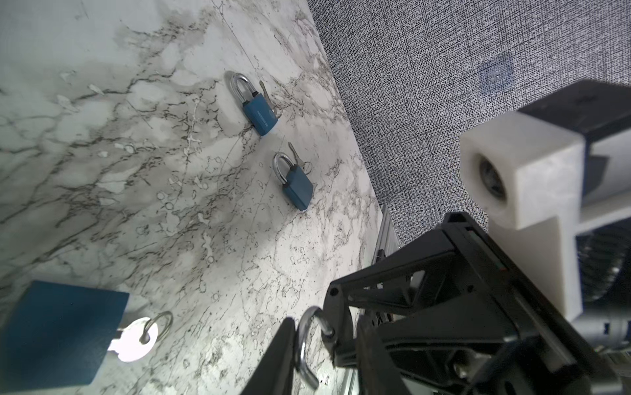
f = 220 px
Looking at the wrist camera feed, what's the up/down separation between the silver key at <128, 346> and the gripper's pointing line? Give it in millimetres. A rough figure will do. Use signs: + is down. +32
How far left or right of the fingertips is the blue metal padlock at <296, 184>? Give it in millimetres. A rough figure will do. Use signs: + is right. -31
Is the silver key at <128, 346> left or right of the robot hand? left
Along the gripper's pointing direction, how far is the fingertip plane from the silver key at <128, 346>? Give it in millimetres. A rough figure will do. 15
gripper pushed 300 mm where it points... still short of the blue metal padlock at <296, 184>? No
